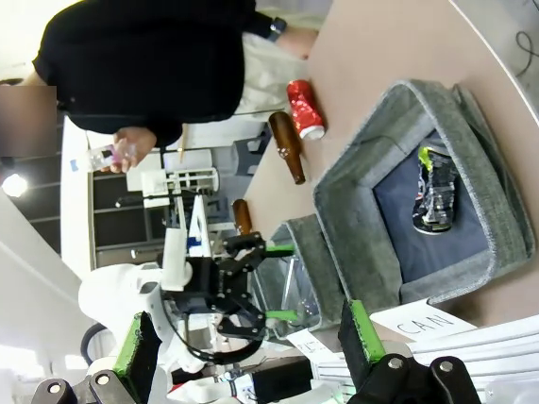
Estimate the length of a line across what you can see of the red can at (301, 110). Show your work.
Actual span ≈ 5.4 cm
Opposite edges: (291, 114), (316, 106)
Span in the image = sqrt((316 - 291)^2 + (114 - 106)^2) = 26 px
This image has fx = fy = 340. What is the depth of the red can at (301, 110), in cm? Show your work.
Depth = focal length * actual span / span in the image = 340 * 5.4 / 26 = 70.6 cm
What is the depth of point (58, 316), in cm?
370.1
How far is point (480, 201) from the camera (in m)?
0.26
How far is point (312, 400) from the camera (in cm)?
97.1
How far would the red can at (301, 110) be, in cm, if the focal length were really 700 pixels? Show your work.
Depth = focal length * actual span / span in the image = 700 * 5.4 / 26 = 145.4 cm
